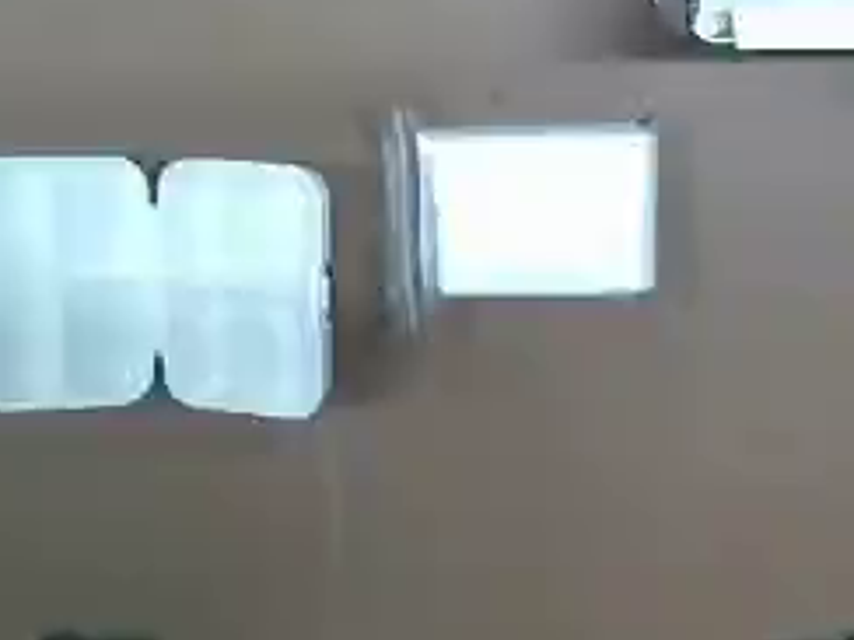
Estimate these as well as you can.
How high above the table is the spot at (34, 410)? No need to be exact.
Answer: Approx. 0 centimeters.
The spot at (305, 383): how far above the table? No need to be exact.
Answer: Approx. 2 centimeters.
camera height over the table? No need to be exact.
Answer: Approx. 58 centimeters.
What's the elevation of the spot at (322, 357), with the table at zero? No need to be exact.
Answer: Approx. 2 centimeters.
